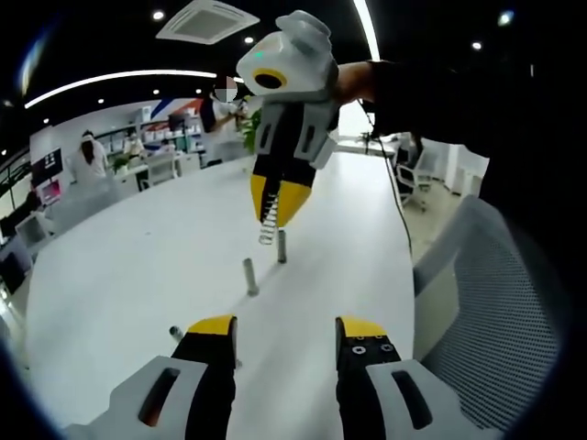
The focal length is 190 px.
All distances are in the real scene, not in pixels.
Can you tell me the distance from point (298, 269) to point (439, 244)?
24.2 centimetres

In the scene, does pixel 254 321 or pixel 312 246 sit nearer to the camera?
pixel 254 321

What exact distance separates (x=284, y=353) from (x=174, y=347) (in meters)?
0.133

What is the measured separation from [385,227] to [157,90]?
550.0cm

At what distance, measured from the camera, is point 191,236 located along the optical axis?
407 millimetres

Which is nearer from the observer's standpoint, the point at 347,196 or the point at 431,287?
the point at 431,287

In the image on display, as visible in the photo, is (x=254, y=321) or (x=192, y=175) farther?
(x=192, y=175)

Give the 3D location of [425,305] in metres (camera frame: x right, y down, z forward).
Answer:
(0.214, 0.125, 0.238)

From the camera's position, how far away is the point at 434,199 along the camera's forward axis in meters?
2.958

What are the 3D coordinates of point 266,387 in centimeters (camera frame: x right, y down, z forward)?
(-2.4, 15.7, 14.2)

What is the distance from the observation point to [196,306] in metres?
0.233

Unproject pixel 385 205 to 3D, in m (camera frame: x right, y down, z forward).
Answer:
(0.293, -0.067, 0.550)

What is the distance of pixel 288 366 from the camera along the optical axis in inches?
6.49

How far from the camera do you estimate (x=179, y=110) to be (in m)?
3.795

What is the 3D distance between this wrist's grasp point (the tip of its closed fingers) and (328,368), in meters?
0.104

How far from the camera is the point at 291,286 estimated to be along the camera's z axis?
0.274 metres

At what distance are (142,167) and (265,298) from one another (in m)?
2.974

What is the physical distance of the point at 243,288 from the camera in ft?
0.887

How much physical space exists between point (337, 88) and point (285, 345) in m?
0.277

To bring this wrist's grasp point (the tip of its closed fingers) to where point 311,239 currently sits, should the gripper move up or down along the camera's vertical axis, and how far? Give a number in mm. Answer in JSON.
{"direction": "up", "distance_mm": 34}

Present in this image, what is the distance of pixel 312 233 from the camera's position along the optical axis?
409 millimetres

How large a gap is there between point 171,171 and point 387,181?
2815 millimetres

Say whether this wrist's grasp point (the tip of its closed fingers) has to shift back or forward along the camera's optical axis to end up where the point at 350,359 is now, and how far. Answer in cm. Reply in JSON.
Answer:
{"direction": "back", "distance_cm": 5.2}

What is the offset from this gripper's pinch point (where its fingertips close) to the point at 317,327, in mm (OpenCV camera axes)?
(29, 61, 94)

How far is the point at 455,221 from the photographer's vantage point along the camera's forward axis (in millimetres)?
224

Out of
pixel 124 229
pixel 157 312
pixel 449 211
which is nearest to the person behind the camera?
pixel 157 312

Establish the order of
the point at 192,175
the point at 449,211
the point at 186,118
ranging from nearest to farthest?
the point at 192,175 → the point at 449,211 → the point at 186,118
